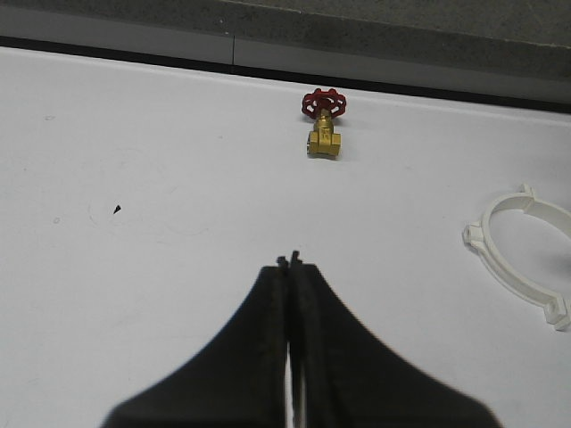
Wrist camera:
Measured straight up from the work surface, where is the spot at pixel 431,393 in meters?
About 0.279 m.

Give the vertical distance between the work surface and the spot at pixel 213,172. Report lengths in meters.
About 0.000 m.

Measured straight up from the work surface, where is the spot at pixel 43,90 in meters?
About 0.000 m.

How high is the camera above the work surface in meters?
About 0.344 m.

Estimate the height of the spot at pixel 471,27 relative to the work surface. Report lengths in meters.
About 0.098 m.

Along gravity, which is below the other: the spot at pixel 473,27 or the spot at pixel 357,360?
The spot at pixel 473,27.

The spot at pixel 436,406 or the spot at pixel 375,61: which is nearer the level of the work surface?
The spot at pixel 375,61.

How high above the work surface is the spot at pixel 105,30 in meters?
About 0.036 m.

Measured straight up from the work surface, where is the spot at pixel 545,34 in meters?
About 0.097 m.

